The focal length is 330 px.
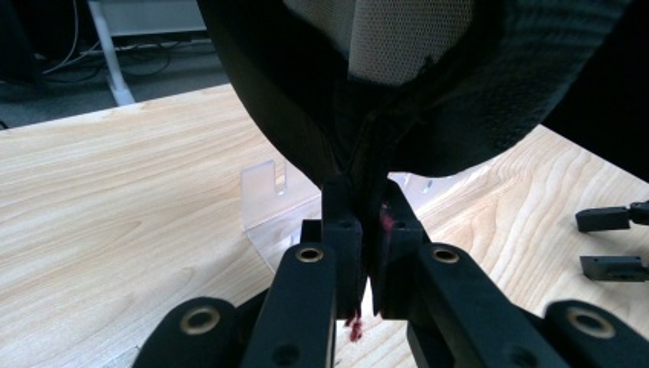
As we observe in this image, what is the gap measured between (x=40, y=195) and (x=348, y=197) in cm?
30.0

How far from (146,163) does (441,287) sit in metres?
0.322

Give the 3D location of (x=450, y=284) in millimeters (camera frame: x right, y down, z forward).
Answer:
(24, 19, 63)

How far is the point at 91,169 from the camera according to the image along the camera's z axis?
0.985 feet

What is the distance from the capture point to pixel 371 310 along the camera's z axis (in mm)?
245

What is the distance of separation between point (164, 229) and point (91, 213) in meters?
0.061

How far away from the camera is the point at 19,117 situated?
49.97 inches

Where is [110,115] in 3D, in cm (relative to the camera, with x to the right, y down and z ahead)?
(-23.2, -7.4, 35.8)

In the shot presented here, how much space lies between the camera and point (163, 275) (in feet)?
0.788

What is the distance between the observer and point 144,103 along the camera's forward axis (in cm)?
38.3

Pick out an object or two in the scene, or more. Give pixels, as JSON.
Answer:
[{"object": "cap", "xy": [489, 85]}, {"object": "clear plastic stand", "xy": [267, 203]}]

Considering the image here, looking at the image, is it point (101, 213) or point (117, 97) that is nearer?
point (101, 213)

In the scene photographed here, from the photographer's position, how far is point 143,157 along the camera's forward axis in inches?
12.67

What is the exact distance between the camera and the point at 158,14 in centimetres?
150.5

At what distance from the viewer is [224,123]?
37.9cm

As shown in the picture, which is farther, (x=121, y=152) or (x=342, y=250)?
(x=121, y=152)

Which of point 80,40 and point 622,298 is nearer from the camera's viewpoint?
point 622,298

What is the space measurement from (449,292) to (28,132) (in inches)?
16.22
